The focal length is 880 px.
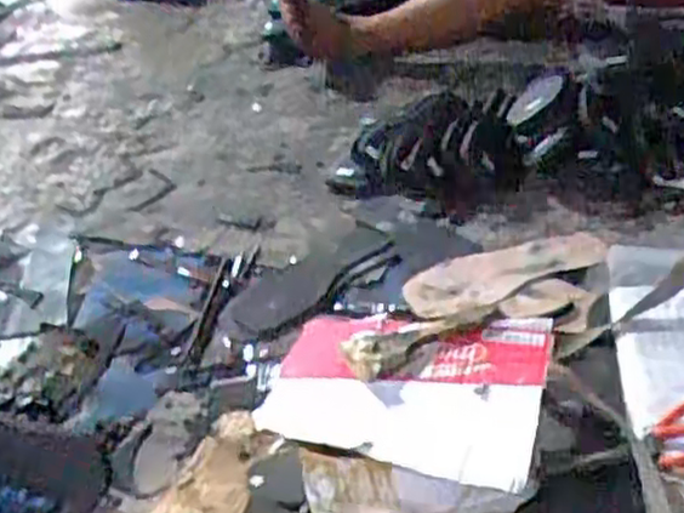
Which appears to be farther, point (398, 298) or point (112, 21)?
point (112, 21)

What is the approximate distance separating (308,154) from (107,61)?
1.681 ft

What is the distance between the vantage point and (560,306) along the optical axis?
3.046ft

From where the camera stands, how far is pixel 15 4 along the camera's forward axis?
1.735 m

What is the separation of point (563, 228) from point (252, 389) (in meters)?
0.484

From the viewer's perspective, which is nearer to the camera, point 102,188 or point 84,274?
point 84,274

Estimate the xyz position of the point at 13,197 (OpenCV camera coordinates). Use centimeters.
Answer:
(-44.4, -8.0, 121.3)

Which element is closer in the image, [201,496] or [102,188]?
[201,496]

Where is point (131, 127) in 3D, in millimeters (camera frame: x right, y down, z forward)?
(-320, -196, 1356)

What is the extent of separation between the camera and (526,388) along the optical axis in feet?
2.239

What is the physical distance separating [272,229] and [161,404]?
30.4 cm

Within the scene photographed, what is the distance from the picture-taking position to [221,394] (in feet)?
2.886

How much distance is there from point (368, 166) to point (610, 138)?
31.7 centimetres

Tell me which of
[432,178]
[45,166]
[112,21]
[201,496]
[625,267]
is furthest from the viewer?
[112,21]

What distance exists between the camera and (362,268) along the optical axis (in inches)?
39.25

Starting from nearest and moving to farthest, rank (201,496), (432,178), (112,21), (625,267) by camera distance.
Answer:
(201,496)
(625,267)
(432,178)
(112,21)

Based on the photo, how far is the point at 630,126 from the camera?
3.840 feet

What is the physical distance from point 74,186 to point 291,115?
0.328m

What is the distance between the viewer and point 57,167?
129.3 centimetres

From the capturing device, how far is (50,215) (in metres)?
1.138

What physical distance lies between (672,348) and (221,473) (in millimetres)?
431

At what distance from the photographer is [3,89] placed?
4.813ft

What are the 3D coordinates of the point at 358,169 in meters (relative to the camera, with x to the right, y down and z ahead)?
(0.021, -0.114, 1.150)
